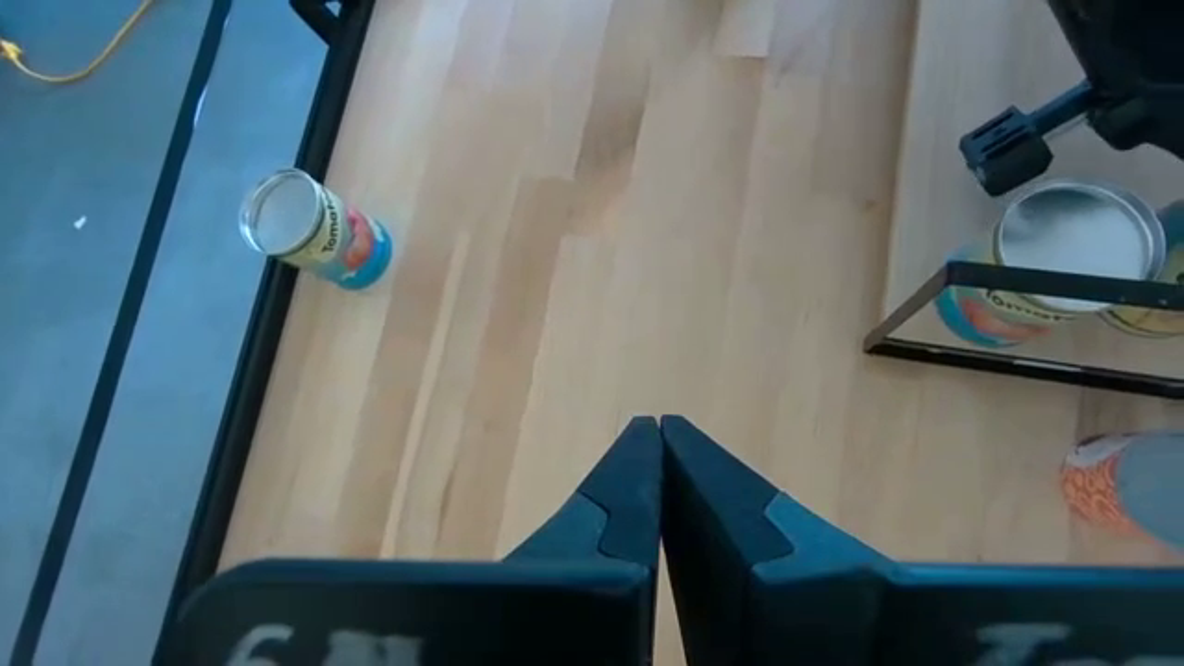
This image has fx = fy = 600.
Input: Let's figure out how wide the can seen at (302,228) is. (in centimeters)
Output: 6
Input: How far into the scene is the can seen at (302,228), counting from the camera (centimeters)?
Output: 44
